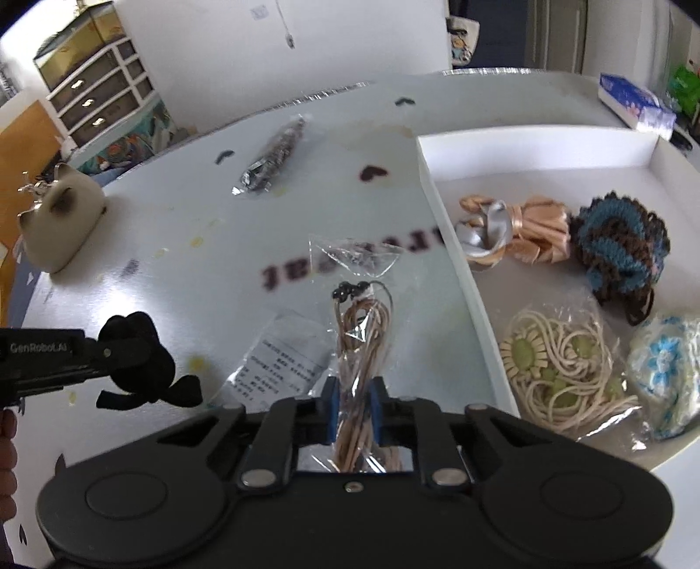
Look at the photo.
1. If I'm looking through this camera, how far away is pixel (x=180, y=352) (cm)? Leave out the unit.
23.7
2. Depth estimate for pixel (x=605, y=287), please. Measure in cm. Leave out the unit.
16.7
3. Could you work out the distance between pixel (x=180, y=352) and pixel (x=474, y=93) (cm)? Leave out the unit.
48.5
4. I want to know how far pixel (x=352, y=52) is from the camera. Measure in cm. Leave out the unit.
96.8
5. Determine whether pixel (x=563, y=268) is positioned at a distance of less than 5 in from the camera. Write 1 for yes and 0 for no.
0
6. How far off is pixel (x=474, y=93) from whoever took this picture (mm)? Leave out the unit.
376
